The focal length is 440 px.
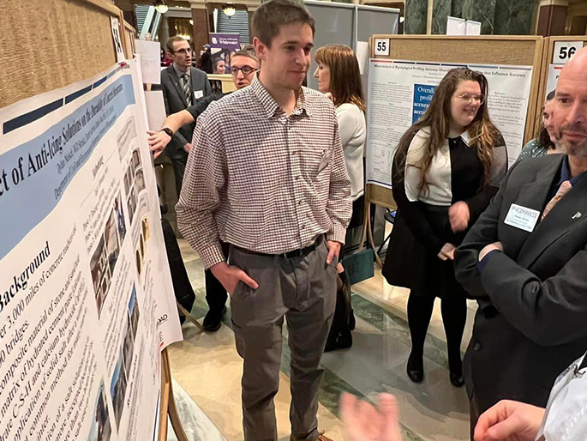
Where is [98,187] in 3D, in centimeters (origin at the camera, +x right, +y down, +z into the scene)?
(-34, -6, 88)

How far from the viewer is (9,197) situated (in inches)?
20.9

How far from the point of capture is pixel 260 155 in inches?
67.9

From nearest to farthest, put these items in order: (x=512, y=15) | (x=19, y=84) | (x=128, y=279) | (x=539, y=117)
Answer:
1. (x=19, y=84)
2. (x=128, y=279)
3. (x=539, y=117)
4. (x=512, y=15)

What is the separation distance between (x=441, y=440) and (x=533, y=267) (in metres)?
1.43

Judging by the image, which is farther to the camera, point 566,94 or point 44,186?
point 566,94

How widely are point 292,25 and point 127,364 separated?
1262 mm

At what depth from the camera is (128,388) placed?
971 mm

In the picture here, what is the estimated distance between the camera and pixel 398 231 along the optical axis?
2548 millimetres

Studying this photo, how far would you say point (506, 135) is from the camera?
2.65m

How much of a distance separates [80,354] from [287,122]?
123 centimetres

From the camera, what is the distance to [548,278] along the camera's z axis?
48.8 inches

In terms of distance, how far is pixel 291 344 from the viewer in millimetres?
2089

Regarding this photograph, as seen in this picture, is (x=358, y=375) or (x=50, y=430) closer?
(x=50, y=430)

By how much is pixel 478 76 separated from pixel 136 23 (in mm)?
16699

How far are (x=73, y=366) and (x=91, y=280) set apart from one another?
0.15 meters

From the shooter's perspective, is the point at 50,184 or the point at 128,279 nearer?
the point at 50,184

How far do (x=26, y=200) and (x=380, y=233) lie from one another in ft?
13.0

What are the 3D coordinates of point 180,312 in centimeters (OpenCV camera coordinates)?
(-77, 66, 351)

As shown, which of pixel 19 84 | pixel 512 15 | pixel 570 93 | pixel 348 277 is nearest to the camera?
pixel 19 84

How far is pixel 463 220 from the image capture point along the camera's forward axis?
2.18 meters

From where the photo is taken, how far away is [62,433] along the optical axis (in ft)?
2.01

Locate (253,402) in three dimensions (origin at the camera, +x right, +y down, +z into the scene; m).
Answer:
(-0.14, 0.75, 1.96)
